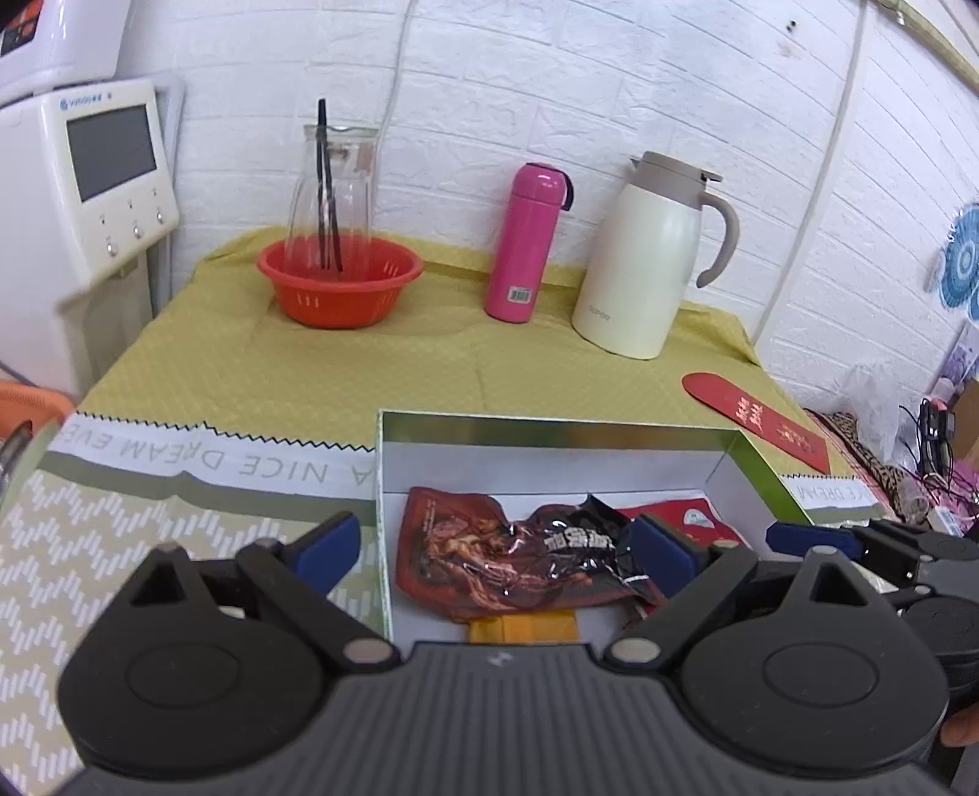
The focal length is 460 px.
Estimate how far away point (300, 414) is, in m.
0.331
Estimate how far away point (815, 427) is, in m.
0.547
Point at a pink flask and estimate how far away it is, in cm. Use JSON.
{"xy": [530, 242], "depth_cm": 51.4}
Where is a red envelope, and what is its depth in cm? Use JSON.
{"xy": [756, 420], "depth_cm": 51.1}
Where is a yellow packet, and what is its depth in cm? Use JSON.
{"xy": [521, 628], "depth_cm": 20.2}
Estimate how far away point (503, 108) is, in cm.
47.6
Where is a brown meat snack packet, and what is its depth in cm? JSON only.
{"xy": [453, 551], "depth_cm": 22.8}
